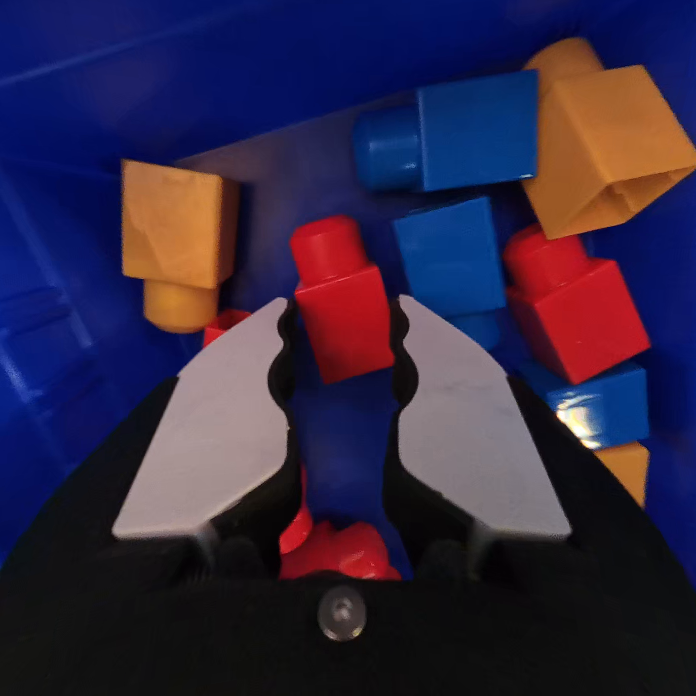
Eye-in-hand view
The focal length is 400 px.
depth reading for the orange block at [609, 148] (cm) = 11.1
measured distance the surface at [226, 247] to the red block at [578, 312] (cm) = 13.2
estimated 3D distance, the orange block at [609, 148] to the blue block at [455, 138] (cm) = 4.3
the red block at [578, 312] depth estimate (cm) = 14.6
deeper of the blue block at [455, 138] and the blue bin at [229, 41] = blue block
